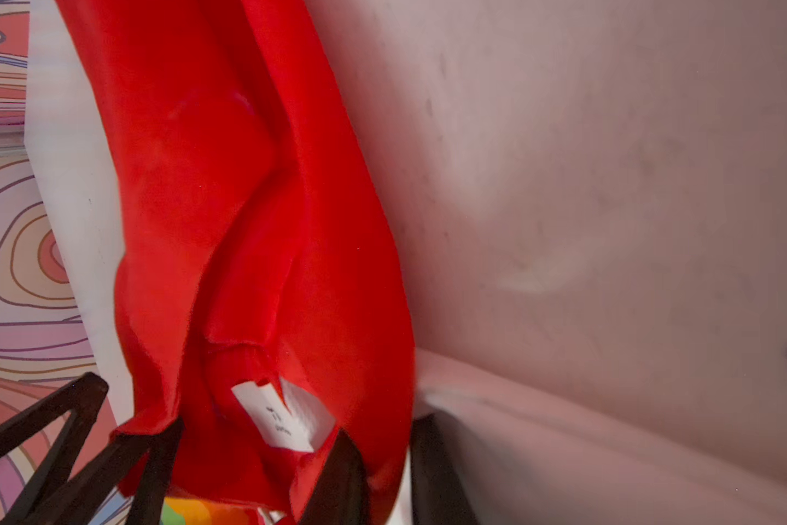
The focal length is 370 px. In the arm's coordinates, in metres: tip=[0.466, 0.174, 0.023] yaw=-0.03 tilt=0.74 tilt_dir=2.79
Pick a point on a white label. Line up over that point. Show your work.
White label: at (286, 433)
Where the gripper would land: (413, 409)
Offset right in the image ≈ -0.054 m
Offset up in the image ≈ -0.037 m
Image right, in the arm's axes = (cos(yaw), sin(yaw)) = (cos(-0.03), sin(-0.03)) = (1.000, -0.030)
Image up, in the arm's axes = (-sin(yaw), cos(yaw)) = (0.030, 1.000)
Move = offset right × image right + offset up × image up = -0.054 × (1.000, -0.030) + (-0.037) × (0.030, 1.000) = (-0.055, -0.035) m
New position = tip + move = (0.466, 0.174) + (-0.055, -0.035) = (0.411, 0.139) m
Length of the move = √((-0.055)² + (-0.035)²) = 0.065 m
Lined up before the move (within 0.02 m)? 0.065 ≥ 0.02, so no
